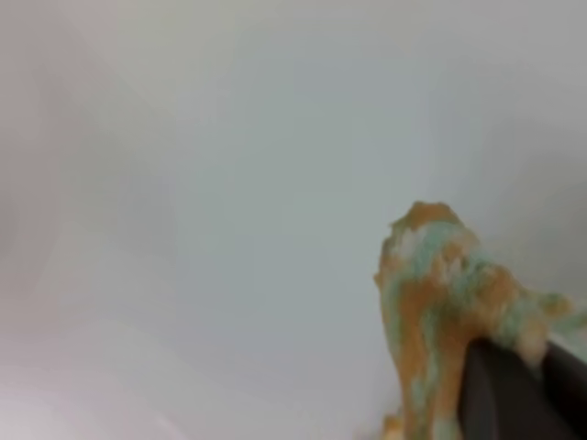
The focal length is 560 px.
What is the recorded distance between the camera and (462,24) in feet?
0.750

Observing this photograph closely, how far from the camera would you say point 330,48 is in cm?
23.6

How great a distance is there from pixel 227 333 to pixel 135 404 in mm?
44

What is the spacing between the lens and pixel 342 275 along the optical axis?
211mm

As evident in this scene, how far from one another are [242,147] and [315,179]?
0.113ft

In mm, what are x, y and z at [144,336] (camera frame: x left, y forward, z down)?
(55, 220, 40)

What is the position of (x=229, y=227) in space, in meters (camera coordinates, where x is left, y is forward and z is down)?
(0.022, 0.224, -0.003)

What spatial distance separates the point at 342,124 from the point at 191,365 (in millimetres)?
113

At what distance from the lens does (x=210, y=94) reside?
0.787 ft

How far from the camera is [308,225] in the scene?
21.8 centimetres

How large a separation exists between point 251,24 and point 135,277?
0.120m

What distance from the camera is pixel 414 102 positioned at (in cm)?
22.3

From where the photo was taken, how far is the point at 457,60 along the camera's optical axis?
225 mm

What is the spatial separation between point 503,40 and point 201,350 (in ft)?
0.560

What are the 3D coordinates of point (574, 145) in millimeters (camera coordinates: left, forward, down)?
(-108, 210, -34)

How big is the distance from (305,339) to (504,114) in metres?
0.116

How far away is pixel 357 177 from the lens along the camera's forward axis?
220 millimetres

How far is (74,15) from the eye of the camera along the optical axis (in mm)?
260
